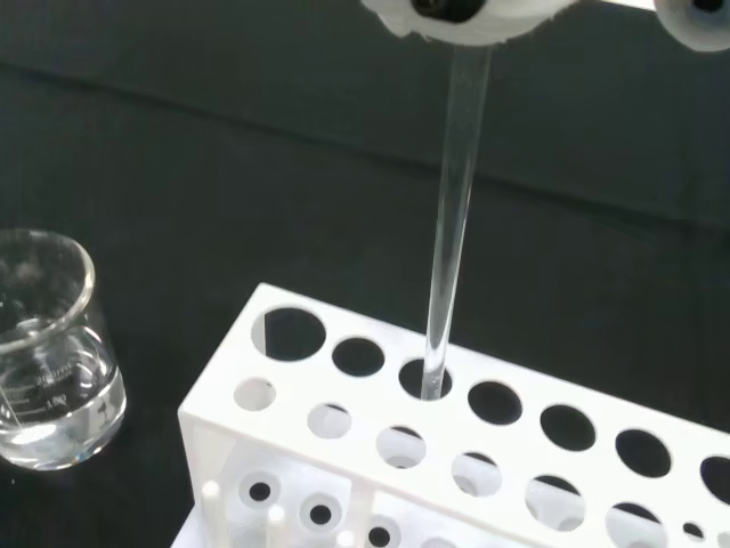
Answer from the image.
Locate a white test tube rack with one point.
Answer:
[376, 458]
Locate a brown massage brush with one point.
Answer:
not in frame
